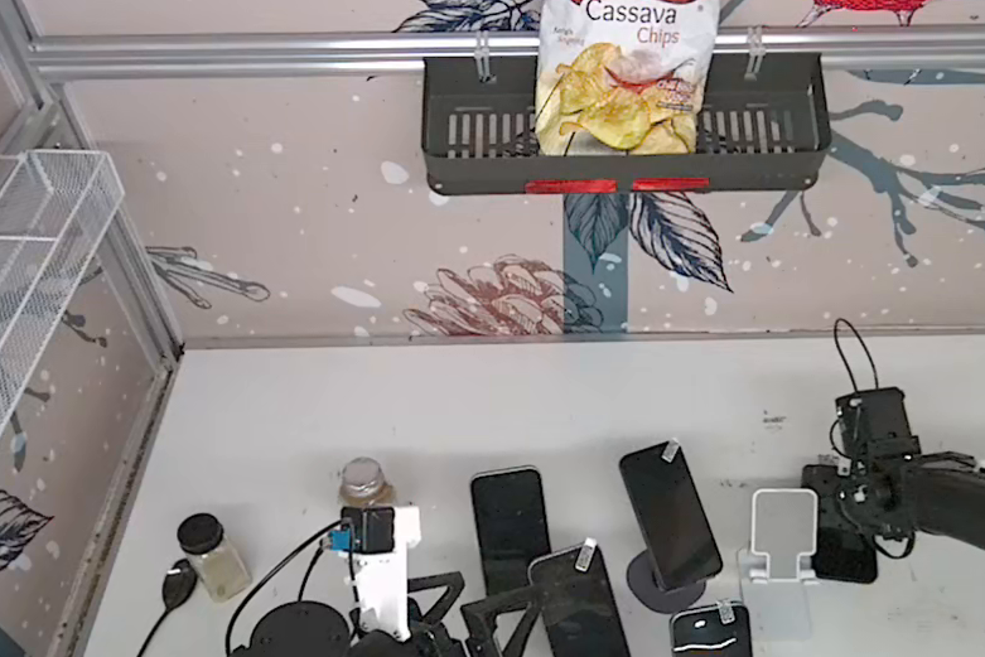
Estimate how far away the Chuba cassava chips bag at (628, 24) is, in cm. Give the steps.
Real span ≈ 16.7 cm
Edges: (540, 15), (716, 32)
Span in the image = √((716 − 540)² + (32 − 15)²) = 177 px
Focal length ≈ 920 px
Distance from the camera = focal length × real span ÷ span in the image = 920 × 16.7 ÷ 177 = 86.8 cm
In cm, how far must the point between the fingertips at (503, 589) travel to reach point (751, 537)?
33.2
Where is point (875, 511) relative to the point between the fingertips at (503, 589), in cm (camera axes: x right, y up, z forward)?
31.7, 5.1, 8.6
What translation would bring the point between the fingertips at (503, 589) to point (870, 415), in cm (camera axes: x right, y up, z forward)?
33.2, 13.4, 14.5
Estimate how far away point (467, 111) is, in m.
0.96
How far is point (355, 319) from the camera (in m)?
1.26
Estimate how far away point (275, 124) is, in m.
1.03
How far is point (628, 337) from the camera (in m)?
1.27
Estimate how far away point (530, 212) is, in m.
1.14
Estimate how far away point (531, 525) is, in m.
0.90
